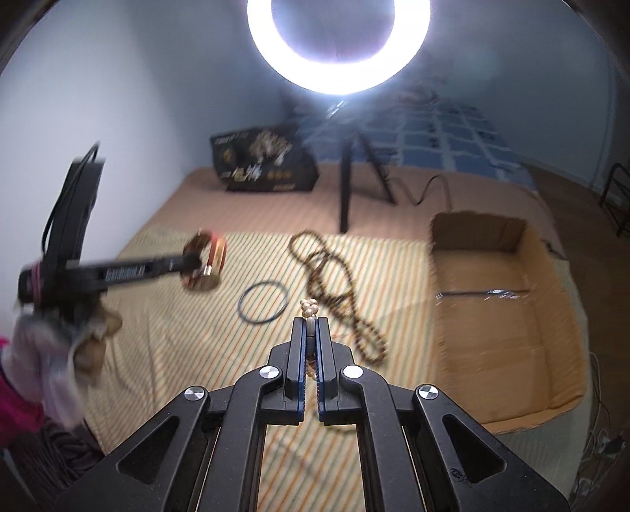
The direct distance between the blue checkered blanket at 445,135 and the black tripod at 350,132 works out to 56.9cm.
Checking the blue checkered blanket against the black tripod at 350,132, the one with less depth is the black tripod.
